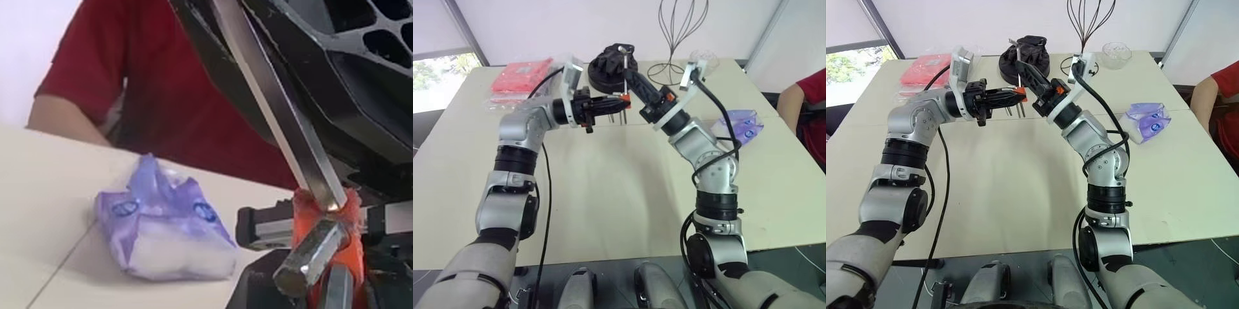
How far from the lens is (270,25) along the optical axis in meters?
0.077

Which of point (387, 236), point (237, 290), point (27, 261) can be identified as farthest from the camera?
point (27, 261)

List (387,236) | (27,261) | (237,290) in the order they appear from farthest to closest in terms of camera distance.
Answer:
(27,261) > (387,236) > (237,290)

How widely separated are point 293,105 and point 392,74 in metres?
0.016

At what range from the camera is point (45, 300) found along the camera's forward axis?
39.7cm

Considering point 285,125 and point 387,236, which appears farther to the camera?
point 387,236

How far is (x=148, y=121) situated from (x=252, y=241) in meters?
0.741

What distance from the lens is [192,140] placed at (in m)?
0.846

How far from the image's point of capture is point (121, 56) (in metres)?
0.893

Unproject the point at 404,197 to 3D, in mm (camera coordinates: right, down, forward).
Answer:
(43, 9, 116)

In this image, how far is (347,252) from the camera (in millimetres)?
80

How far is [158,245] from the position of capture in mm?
422

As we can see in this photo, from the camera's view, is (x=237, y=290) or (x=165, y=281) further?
(x=165, y=281)

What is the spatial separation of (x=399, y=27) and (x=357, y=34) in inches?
0.41

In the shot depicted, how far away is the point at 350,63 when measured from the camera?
0.081m

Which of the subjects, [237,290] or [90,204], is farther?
[90,204]

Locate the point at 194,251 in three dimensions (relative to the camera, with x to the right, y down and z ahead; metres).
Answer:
(-0.009, 0.075, 0.428)

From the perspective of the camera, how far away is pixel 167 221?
0.434m

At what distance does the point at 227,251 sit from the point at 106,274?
96mm

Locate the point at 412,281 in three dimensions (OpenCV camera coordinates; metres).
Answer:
(0.029, 0.018, 0.074)

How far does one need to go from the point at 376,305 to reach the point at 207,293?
1.237ft

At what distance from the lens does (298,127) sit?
0.281 ft
